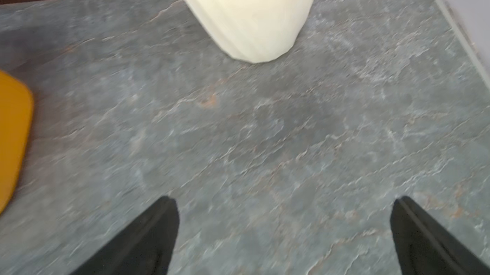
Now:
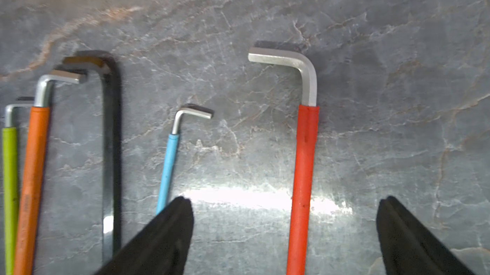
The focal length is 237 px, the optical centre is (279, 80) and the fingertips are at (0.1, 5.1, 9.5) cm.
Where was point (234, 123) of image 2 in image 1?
out of view
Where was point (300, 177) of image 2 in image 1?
out of view
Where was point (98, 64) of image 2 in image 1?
out of view
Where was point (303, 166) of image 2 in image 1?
out of view
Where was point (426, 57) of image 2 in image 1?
[248, 263]
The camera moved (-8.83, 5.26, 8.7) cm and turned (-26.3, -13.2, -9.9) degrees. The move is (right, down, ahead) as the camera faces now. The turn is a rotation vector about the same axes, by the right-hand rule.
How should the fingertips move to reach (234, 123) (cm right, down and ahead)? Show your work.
Match in image 1: out of view, so can't triangulate
Estimated depth ≈ 17.9 cm
Right of the camera = (x − centre x) × depth / focal length = (234 − 279) × 17.9 / 237 = -3.4 cm
Down from the camera = (y − centre y) × depth / focal length = (123 − 80) × 17.9 / 237 = 3.2 cm
From the fingertips = (right, down, depth) − fingertips = (-3.4, 3.2, 17.9) − (0.1, 5.1, 9.5) = (-3.5, -1.9, 8.4) cm
Is that point where the fingertips would close? no
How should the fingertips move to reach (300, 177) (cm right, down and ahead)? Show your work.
Match in image 1: out of view, so can't triangulate
Estimated depth ≈ 16.3 cm
Right of the camera ≈ 1.5 cm
Down from the camera ≈ 6.3 cm
From the fingertips = (right, down, depth) − fingertips = (1.5, 6.3, 16.3) − (0.1, 5.1, 9.5) = (1.4, 1.2, 6.8) cm
Is that point where the fingertips would close? no
